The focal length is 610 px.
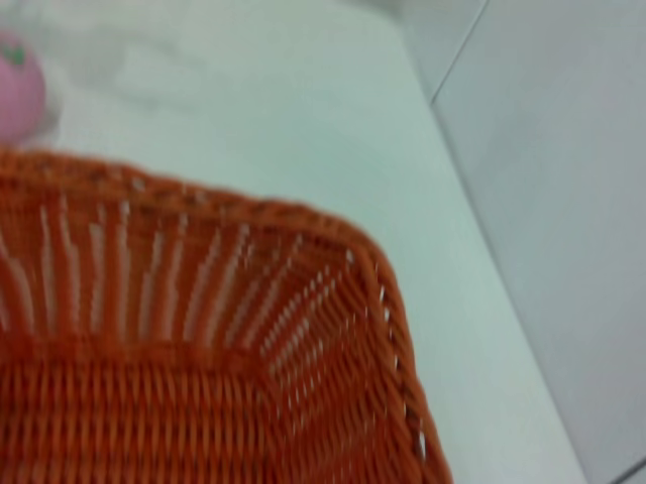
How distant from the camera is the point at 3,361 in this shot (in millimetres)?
301
